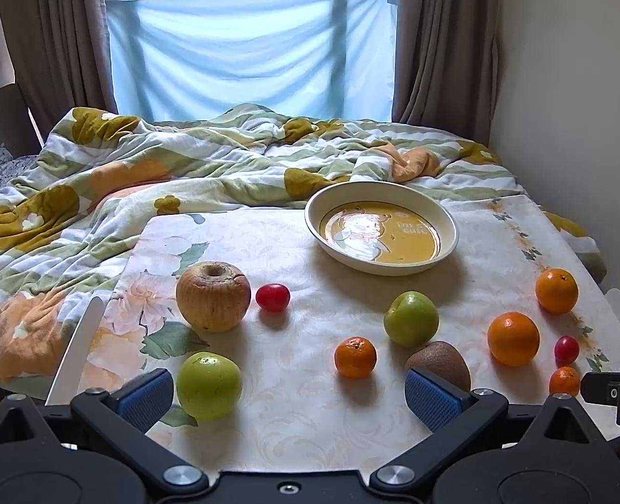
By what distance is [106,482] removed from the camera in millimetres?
48

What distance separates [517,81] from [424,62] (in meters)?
0.39

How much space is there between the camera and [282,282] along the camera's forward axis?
1.284 ft

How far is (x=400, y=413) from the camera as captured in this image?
27.0cm

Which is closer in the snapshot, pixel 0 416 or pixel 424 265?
pixel 0 416

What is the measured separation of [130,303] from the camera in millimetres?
358

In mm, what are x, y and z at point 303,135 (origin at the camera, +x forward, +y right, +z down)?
(1226, -19, -411)

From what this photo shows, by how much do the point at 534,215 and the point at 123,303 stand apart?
0.61m

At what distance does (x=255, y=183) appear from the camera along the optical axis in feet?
2.86

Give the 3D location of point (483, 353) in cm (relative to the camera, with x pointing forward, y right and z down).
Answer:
(31.8, 17.3, 9.6)

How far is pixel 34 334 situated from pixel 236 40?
135.9 cm

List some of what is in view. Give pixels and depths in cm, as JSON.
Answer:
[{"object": "wrinkled apple", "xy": [213, 295], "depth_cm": 29.9}, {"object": "mandarin", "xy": [355, 357], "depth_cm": 28.6}, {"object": "green apple", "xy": [209, 385], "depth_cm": 24.3}, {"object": "rumpled floral quilt", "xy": [47, 222], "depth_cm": 79.7}, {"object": "floral-cloth table", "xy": [289, 266], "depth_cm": 41.3}, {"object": "cherry tomato", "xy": [272, 297], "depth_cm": 34.9}]

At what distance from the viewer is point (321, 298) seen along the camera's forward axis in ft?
1.23

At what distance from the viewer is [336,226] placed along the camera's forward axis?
0.47 m

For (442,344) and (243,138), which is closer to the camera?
(442,344)

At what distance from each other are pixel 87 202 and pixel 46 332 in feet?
1.44

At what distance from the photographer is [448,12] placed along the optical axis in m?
1.15

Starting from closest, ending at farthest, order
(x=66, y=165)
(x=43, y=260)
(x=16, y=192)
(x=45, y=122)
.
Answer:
1. (x=43, y=260)
2. (x=16, y=192)
3. (x=66, y=165)
4. (x=45, y=122)
